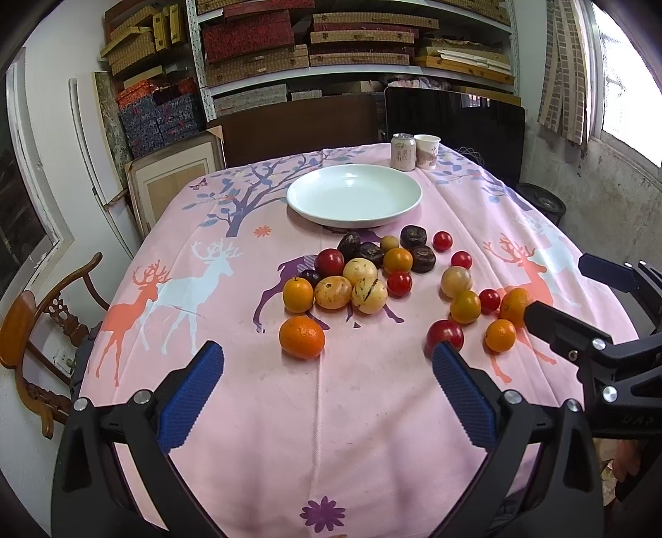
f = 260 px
Camera distance of the white plate at pixel (350,197), in centimeters?
=> 49.4cm.
How wide does the big orange at pixel (302,339) measure, in centimeters?
=> 4.6cm.
Camera-to-paper cup at pixel (426,142) range, in centimeters?
=> 54.4cm.
